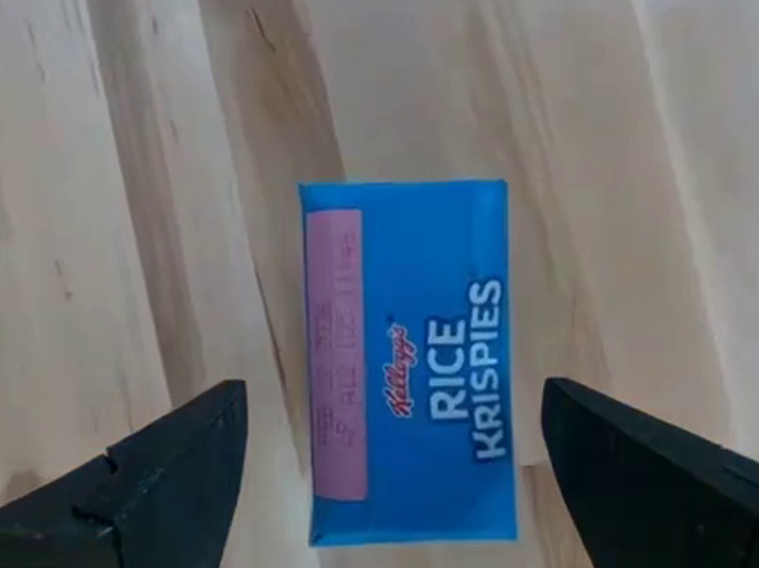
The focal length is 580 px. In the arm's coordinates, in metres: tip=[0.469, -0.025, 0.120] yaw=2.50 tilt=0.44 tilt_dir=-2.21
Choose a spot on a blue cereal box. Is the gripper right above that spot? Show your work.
Blue cereal box: at (404, 239)
Where the gripper would land: (403, 400)
Error right in the image: about 0.000 m
Error up in the image: about 0.030 m
Image right, in the arm's axes = (cos(yaw), sin(yaw)) = (cos(2.50), sin(2.50)) = (-0.801, 0.598)
Image up, in the arm's axes = (-sin(yaw), cos(yaw)) = (-0.598, -0.801)
Move = error right * image right + error up * image up = 0.000 * (-0.801, 0.598) + 0.030 * (-0.598, -0.801) = (-0.018, -0.024) m
New position = tip + move = (0.469, -0.025) + (-0.018, -0.024) = (0.451, -0.049) m
Distance to move = sqrt((-0.018)^2 + (-0.024)^2) = 0.030 m
Lined up (within 0.02 m)? 0.030 >= 0.02, so no
